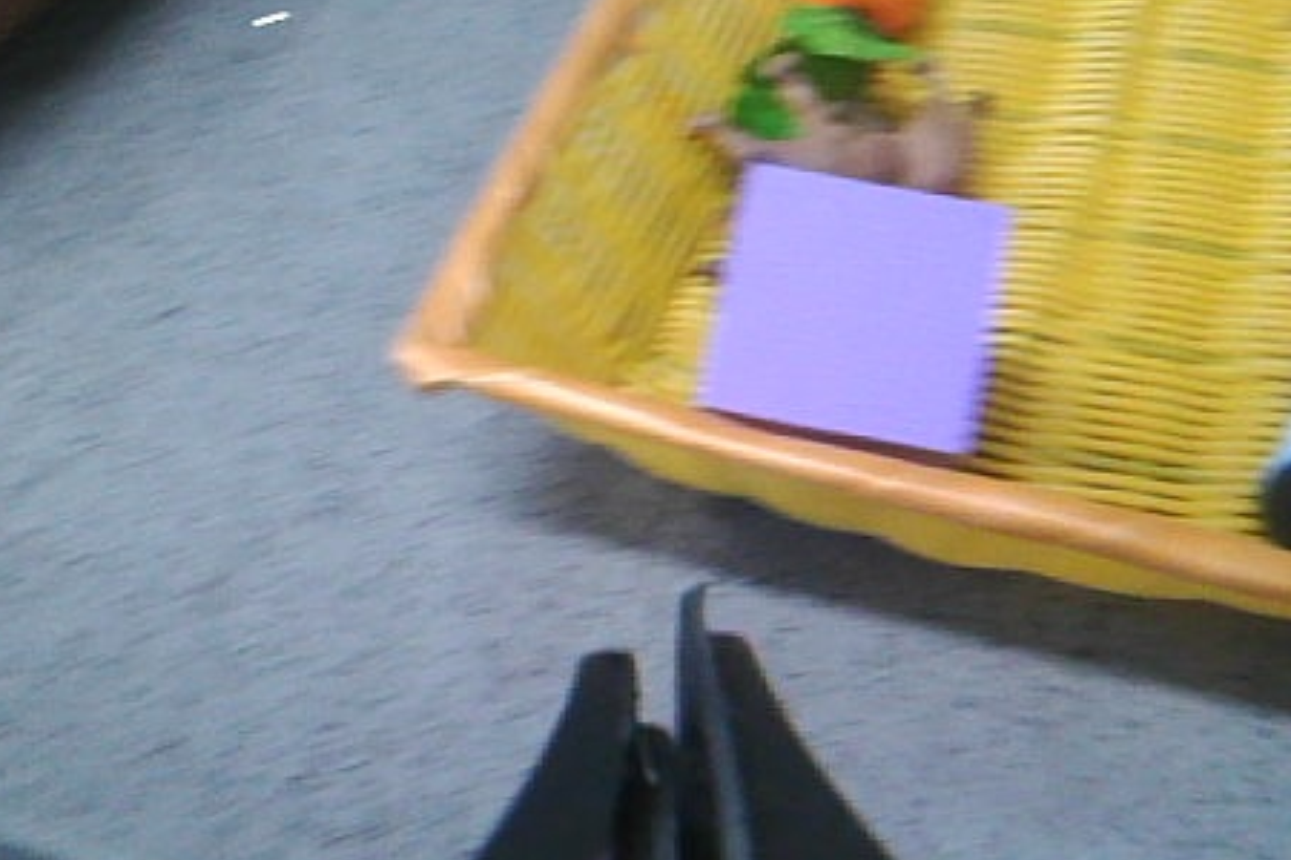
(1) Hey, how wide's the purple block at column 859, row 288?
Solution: 5.8 cm
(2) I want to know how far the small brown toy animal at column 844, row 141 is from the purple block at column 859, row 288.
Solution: 10.0 cm
